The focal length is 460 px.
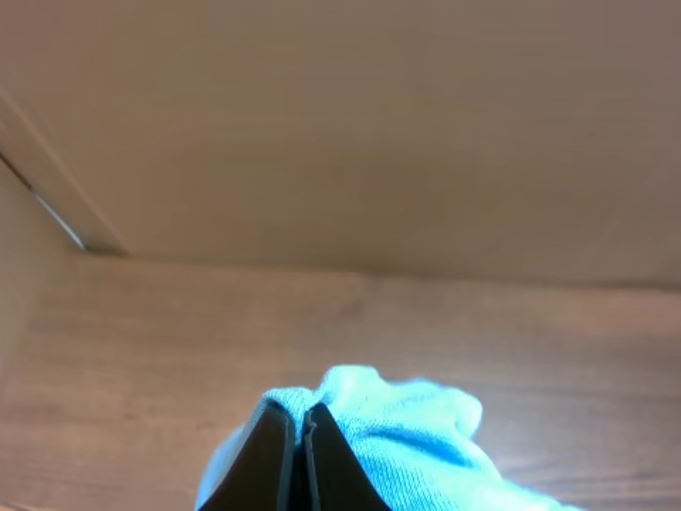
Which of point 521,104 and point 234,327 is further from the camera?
point 234,327

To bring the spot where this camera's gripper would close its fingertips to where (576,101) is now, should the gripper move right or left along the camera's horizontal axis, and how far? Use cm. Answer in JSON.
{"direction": "right", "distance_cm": 21.9}

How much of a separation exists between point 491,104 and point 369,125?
4.45 inches

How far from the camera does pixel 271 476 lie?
6.2 centimetres

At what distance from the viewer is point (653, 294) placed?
0.688 m

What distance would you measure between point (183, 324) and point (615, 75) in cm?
57.7

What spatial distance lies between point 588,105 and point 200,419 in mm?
547

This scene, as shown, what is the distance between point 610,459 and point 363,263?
382mm

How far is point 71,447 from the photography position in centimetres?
55.0

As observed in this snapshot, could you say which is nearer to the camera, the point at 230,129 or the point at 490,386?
the point at 230,129

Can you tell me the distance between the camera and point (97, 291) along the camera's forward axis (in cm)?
68.0

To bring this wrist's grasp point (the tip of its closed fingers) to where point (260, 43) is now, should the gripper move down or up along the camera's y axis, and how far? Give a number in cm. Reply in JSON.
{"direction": "up", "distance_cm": 21.3}

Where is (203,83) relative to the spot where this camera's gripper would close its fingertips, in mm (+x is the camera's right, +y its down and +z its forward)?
(-120, -196, 328)

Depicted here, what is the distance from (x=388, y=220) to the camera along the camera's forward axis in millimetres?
599

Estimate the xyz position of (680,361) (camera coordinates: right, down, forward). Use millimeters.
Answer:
(437, 137, 630)

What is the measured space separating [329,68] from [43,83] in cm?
28.8

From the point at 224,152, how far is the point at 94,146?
156mm

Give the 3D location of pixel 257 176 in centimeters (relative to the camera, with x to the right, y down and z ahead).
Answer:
(-9.9, -9.3, 53.7)

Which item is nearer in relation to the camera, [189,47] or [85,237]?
[189,47]

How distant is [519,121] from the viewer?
451 millimetres

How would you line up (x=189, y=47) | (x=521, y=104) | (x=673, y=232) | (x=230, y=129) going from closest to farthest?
(x=189, y=47) < (x=521, y=104) < (x=230, y=129) < (x=673, y=232)

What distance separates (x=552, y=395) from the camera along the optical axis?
1.975 ft

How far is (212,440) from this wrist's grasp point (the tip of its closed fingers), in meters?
0.526

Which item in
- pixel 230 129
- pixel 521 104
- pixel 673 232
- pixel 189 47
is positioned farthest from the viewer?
pixel 673 232

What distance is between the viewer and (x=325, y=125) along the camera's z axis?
1.520 ft

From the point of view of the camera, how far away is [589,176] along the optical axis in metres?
0.511

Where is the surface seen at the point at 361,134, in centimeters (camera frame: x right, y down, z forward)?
(2.0, -12.3, 47.1)
